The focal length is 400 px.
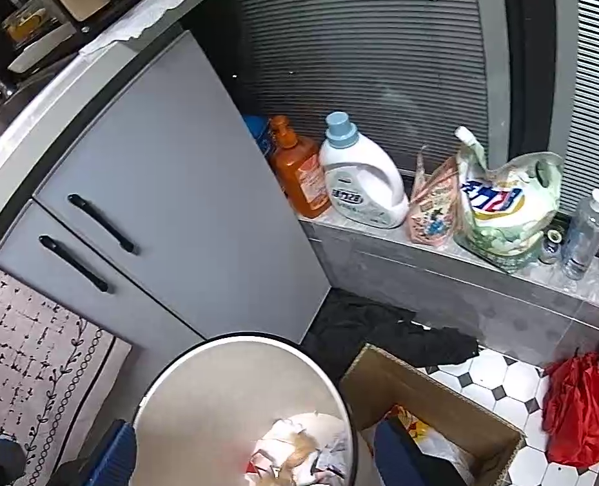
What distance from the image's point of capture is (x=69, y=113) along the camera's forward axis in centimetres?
38.0

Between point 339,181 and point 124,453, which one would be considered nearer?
point 124,453

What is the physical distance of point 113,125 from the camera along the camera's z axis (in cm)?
44.5

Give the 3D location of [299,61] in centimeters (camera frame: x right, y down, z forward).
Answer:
(0.8, -33.0, 66.5)

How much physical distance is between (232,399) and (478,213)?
1.513 ft

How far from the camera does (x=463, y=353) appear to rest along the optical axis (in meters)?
0.921

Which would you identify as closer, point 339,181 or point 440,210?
point 440,210

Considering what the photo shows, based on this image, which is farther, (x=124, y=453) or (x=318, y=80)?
(x=318, y=80)

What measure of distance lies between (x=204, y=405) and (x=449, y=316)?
68.6 cm

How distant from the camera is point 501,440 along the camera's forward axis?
50.6 centimetres

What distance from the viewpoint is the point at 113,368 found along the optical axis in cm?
48.5

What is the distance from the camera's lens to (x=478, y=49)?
48.9cm

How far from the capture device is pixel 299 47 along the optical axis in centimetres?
63.8

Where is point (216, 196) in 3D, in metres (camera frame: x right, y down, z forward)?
(-0.133, -0.077, 0.634)

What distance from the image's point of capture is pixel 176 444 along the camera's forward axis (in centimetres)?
38.9

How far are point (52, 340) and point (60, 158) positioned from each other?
0.219m

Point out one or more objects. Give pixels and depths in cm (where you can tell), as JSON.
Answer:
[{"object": "red cloth", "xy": [596, 397]}, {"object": "grey cabinet", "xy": [157, 197], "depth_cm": 53.1}, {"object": "cardboard box", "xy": [441, 403]}, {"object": "bin", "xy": [189, 455], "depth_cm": 40.3}]

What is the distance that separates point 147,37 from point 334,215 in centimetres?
53.4
